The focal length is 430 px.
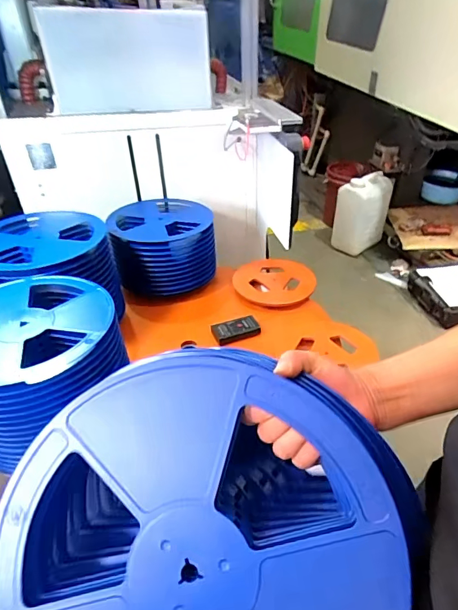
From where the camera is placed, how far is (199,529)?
0.330 m

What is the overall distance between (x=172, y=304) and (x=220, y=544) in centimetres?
110.0

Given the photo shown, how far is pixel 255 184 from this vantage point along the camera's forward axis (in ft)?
5.556

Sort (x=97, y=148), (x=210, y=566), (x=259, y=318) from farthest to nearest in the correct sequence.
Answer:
(x=97, y=148), (x=259, y=318), (x=210, y=566)

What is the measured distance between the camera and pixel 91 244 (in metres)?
1.139

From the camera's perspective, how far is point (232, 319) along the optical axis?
1288 millimetres

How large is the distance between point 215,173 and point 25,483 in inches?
55.33

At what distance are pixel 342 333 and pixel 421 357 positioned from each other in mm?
816

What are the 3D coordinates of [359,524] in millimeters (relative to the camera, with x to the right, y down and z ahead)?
(98, 165, 305)

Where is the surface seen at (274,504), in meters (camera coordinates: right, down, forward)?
(0.044, 0.188, 0.392)

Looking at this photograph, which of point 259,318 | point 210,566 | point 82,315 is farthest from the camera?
point 259,318

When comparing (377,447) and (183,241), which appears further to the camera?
(183,241)

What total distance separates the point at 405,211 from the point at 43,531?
2752mm

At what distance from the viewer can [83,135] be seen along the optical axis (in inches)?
56.07

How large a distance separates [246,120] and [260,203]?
0.488 metres

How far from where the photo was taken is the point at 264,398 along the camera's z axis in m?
0.337

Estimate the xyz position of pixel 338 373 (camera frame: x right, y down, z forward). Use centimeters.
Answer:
(10.0, 6.2, 37.4)

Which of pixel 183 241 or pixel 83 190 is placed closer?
pixel 183 241

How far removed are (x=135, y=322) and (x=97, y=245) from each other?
0.885 feet

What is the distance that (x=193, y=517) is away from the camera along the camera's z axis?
33.3cm

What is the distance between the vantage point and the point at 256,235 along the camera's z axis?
1.807 metres

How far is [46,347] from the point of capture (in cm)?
83.8
